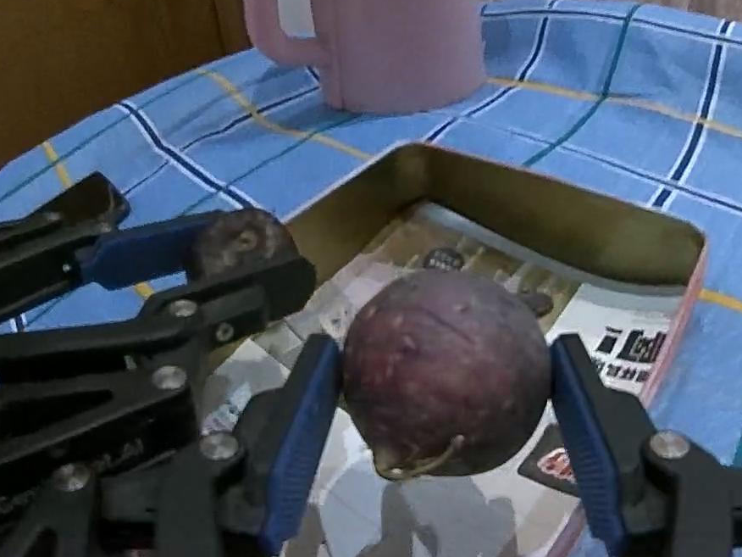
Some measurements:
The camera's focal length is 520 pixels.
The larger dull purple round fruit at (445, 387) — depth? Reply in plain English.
Along the camera's viewing axis, the larger dull purple round fruit at (445, 387) is 9.5 cm out.

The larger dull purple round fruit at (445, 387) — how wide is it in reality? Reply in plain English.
Width-wise, the larger dull purple round fruit at (445, 387) comes in at 4.4 cm.

